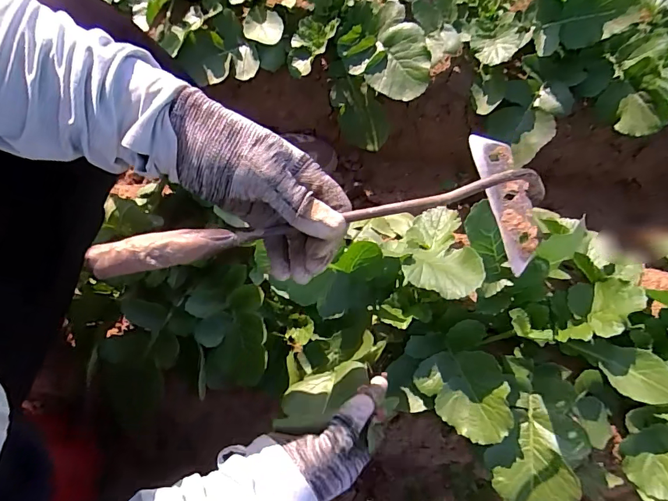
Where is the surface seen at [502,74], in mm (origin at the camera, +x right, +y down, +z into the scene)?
(250, -260, 647)

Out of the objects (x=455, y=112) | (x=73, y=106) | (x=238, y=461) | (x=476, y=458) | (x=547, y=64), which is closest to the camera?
(x=73, y=106)

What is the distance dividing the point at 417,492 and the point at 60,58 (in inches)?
22.06

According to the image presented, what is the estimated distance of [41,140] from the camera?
0.29m

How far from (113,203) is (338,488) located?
1.221ft

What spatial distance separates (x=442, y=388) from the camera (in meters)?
0.44

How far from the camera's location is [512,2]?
636 millimetres

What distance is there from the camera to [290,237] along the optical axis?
342 mm

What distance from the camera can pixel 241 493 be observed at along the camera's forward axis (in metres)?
0.31

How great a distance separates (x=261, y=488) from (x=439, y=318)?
249mm

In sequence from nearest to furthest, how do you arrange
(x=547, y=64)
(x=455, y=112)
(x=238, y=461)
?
(x=238, y=461), (x=547, y=64), (x=455, y=112)

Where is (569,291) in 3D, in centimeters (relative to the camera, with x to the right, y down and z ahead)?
(25.1, 4.4, 46.6)

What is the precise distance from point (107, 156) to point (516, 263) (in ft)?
0.99

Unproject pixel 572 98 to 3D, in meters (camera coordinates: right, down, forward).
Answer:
(0.342, -0.218, 0.627)

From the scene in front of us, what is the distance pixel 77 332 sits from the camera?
505 millimetres

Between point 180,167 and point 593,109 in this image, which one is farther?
point 593,109

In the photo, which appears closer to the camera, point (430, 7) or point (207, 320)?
point (207, 320)

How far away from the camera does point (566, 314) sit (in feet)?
1.53

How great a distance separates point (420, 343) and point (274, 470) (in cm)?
20.4

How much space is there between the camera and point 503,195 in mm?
352

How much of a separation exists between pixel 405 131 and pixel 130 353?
20.97 inches

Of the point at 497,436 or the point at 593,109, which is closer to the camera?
the point at 497,436

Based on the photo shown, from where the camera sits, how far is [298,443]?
33.2cm
